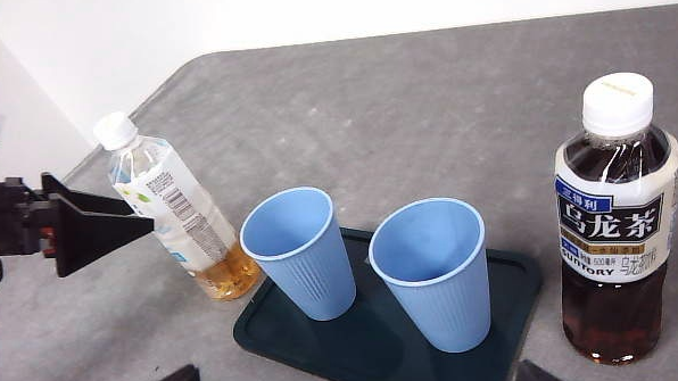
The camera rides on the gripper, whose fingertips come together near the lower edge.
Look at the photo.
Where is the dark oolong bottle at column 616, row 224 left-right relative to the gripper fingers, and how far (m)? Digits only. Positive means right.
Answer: 0.134
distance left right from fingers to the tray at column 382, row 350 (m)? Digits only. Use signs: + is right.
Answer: 0.021
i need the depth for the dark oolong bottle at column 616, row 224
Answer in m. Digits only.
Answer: 0.269
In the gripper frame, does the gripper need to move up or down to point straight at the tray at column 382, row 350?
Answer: down
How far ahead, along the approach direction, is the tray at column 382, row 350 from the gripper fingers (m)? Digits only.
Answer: 0.274
